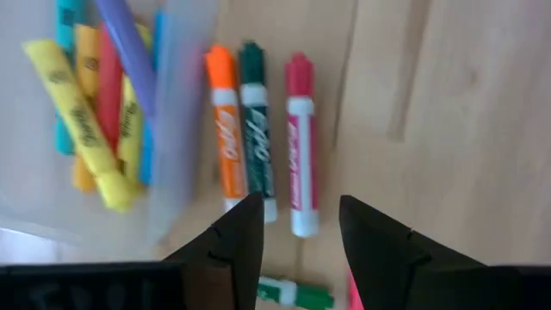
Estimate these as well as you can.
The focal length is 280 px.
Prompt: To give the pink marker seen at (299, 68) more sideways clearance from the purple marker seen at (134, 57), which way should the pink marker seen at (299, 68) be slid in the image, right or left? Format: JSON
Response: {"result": "right"}

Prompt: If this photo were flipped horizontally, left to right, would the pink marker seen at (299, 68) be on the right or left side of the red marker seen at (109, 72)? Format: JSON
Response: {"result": "left"}

